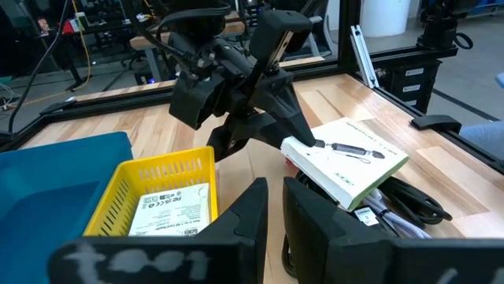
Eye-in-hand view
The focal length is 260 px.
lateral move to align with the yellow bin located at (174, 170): left by 10.8 cm
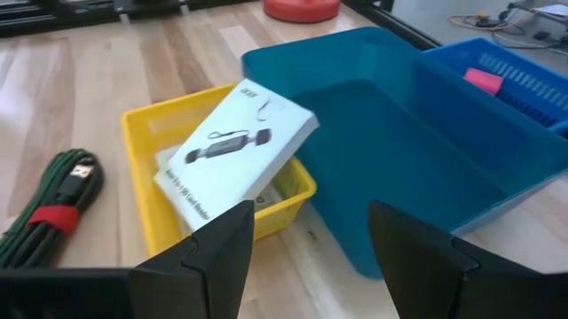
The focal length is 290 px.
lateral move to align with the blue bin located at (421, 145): right by 13.7 cm
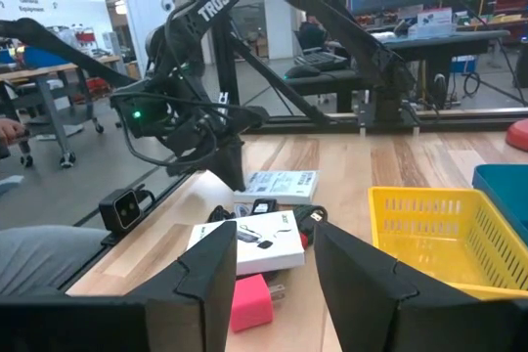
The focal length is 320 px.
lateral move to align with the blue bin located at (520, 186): right by 29.8 cm
